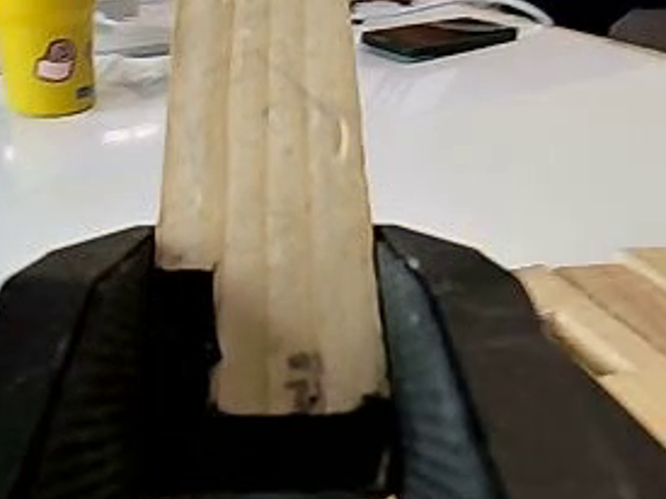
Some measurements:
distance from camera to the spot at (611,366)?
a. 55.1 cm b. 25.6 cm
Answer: b
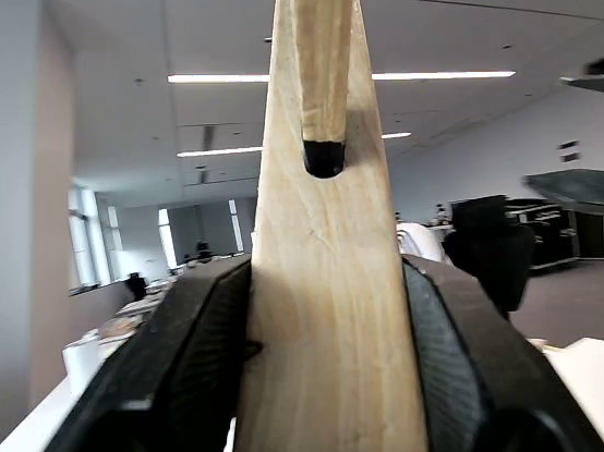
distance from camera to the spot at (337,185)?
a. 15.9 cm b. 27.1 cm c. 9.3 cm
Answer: c
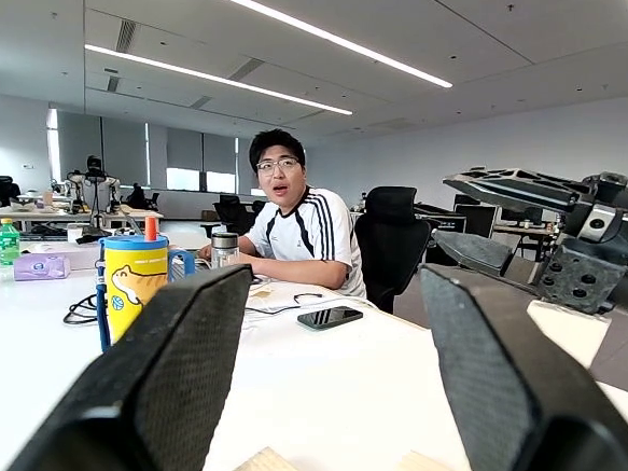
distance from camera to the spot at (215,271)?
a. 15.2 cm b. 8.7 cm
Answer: b
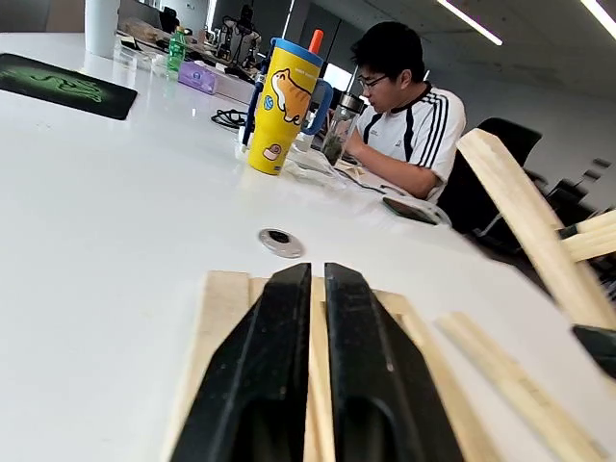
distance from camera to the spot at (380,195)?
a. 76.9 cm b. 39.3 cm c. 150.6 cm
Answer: a
